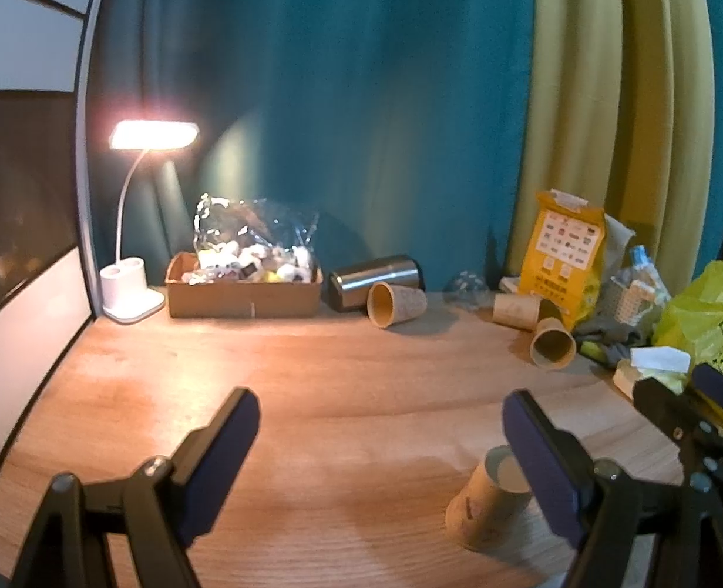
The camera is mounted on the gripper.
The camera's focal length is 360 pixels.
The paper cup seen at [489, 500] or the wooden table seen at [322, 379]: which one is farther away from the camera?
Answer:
wooden table
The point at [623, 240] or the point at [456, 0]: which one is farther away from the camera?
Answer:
point at [623, 240]
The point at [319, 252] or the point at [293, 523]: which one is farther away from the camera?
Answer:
point at [319, 252]
